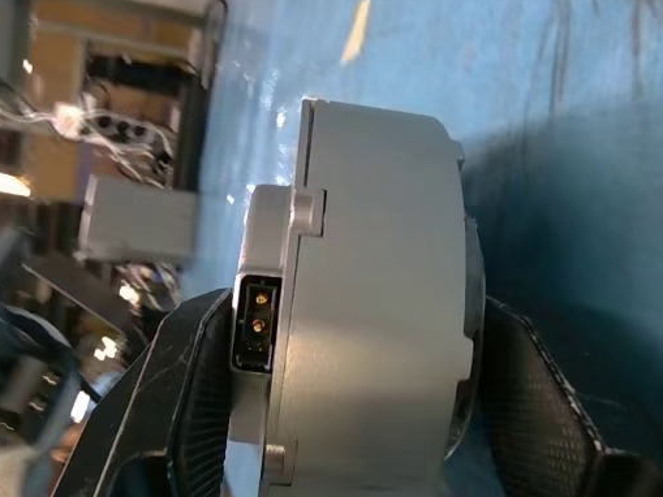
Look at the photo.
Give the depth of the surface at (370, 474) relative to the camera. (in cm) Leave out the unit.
7.8
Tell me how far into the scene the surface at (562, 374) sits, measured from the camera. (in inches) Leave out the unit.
2.8
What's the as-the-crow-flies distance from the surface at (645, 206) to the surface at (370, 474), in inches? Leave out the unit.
2.3
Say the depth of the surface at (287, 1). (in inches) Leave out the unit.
15.4
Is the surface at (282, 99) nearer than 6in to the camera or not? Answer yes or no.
no
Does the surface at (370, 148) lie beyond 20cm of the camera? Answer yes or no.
no
